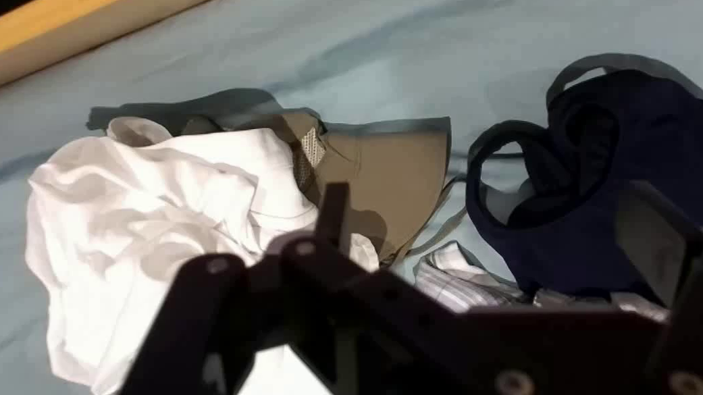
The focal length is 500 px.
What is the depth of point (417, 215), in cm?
46.8
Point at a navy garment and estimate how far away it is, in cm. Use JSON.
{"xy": [633, 130], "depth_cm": 35.5}
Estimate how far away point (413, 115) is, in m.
0.437
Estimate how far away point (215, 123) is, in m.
0.479
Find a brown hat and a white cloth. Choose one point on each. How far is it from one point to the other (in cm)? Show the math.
Brown hat: at (389, 164), depth ≈ 44.8 cm
White cloth: at (146, 200), depth ≈ 39.8 cm
Gap across the image ≈ 19.7 cm
Depth gap = 44.8 - 39.8 = 5.0 cm
Distance = √(gap across the image² + depth gap²) = √(19.7² + 5.0²) = 20.3 cm
